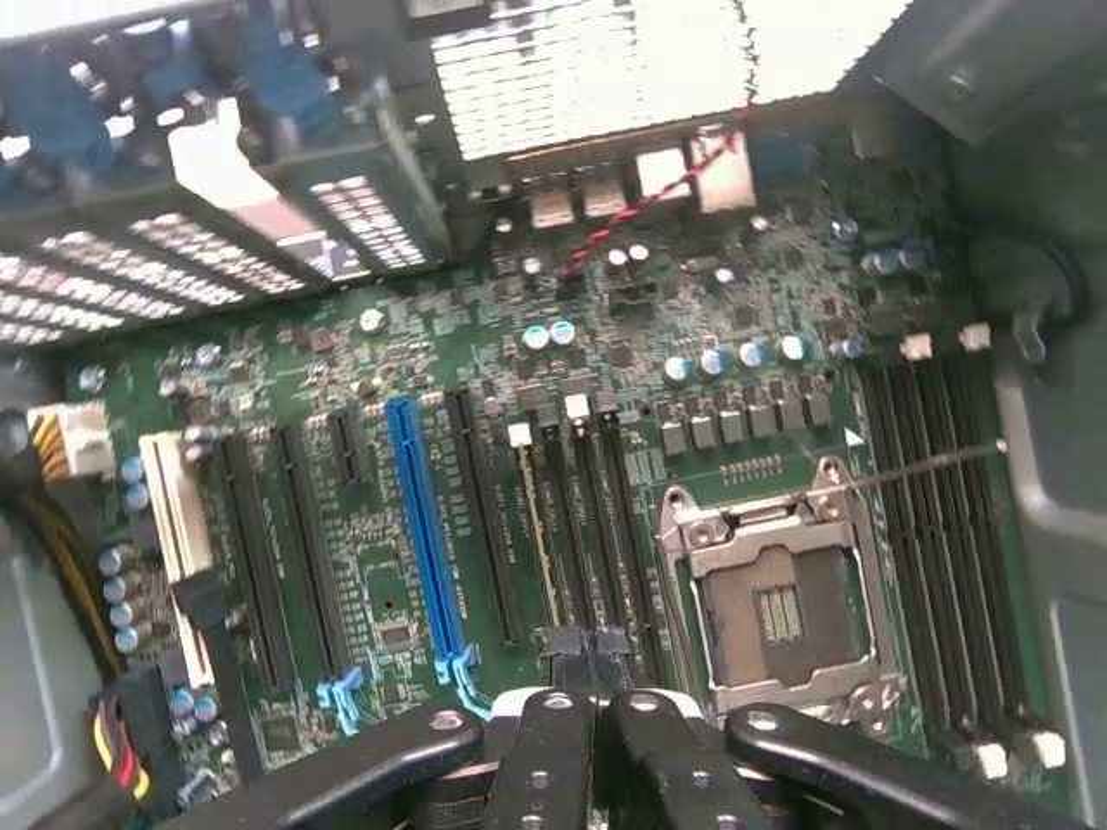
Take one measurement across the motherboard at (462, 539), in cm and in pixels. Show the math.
Real span: about 31.8 cm
Endpoints: (105, 599), (999, 450)
Span in the image = sqrt((999 - 105)^2 + (599 - 450)^2) = 906 px
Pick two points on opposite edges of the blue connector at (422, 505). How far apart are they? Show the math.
Real span: about 9.3 cm
Endpoints: (401, 399), (454, 667)
Span in the image = sqrt((454 - 401)^2 + (667 - 399)^2) = 273 px
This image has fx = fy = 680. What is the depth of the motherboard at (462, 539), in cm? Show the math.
Depth = focal length * real span / span in the image = 680 * 31.8 / 906 = 23.9 cm
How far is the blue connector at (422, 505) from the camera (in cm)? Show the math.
Depth = focal length * real span / span in the image = 680 * 9.3 / 273 = 23.2 cm
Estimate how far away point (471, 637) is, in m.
0.241
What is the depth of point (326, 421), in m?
0.239
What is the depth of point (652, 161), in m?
0.211
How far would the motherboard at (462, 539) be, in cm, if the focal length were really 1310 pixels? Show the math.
Depth = focal length * real span / span in the image = 1310 * 31.8 / 906 = 46.0 cm
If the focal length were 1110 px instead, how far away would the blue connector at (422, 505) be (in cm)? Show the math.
Depth = focal length * real span / span in the image = 1110 * 9.3 / 273 = 37.8 cm
